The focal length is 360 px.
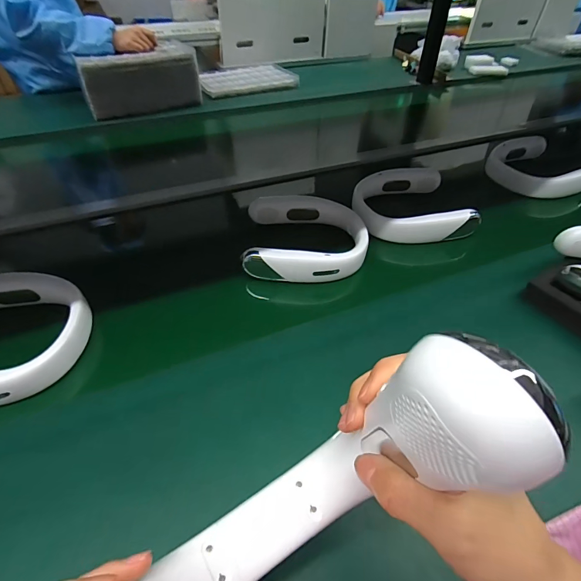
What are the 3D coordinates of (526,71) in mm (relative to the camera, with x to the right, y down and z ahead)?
(1035, -963, 1578)

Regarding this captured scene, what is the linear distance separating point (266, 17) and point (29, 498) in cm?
155.6

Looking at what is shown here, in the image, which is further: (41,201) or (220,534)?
(41,201)

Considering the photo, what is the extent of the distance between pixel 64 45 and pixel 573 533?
1.453m

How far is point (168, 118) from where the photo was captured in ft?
3.699

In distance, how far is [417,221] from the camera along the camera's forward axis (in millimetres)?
633

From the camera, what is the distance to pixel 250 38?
135.6 centimetres

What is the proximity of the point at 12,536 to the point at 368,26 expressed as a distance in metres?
1.870

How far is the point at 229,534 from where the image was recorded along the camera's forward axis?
23.0 cm

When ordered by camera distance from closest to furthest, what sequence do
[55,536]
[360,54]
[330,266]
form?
[55,536] < [330,266] < [360,54]

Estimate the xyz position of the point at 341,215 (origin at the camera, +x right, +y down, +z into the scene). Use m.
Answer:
(0.091, -0.133, 0.636)

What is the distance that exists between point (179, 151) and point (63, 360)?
0.957m

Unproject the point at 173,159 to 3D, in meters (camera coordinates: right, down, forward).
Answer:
(-0.397, -0.444, 1.217)

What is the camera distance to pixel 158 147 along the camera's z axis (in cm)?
117.1

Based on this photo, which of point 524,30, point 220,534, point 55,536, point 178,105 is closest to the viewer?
point 220,534

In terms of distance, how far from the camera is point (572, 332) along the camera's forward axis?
0.481 meters

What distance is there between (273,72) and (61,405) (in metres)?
1.330

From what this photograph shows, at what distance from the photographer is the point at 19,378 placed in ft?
1.310

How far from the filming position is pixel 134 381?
471 mm

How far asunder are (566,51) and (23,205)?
251.6 centimetres

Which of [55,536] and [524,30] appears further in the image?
[524,30]

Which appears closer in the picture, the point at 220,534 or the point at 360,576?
the point at 220,534

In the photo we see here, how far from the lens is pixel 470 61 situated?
4.796 feet
